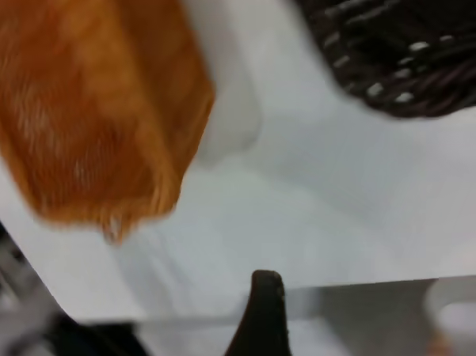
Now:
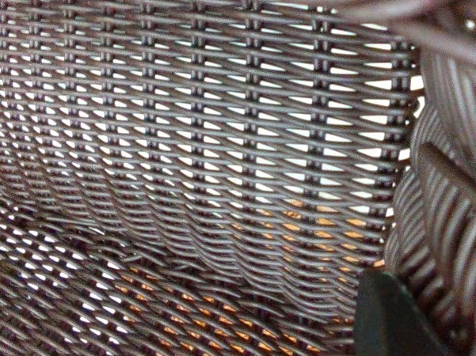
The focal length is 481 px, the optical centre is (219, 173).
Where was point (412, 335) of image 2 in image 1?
on the gripper
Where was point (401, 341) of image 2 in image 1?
on the gripper
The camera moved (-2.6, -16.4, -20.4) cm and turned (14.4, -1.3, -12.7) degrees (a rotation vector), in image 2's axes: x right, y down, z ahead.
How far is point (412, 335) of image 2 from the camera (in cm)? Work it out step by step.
In image 1: it moves with the camera, so can't triangulate
Estimated depth ≈ 9.4 cm
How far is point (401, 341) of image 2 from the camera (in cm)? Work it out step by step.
In image 1: it moves with the camera, so can't triangulate
Estimated depth ≈ 9.2 cm
